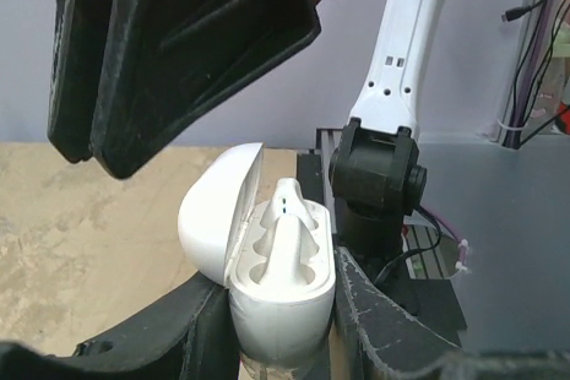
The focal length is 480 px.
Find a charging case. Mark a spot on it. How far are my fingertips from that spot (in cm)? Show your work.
Where the fingertips would meet: pixel (286, 259), depth ≈ 14.8 cm
Charging case: pixel (269, 250), depth ≈ 11.5 cm
Ahead = object depth − fingertip depth = 11.5 − 14.8 = -3.3 cm
Right of the fingertips ≈ -0.2 cm
Down from the fingertips ≈ -0.8 cm
Total distance = √(ahead² + right² + down²) = √((-3.3)² + (-0.2)² + (-0.8)²) = 3.4 cm
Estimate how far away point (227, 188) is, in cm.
10.8
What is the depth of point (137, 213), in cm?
58.0
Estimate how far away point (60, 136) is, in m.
0.140
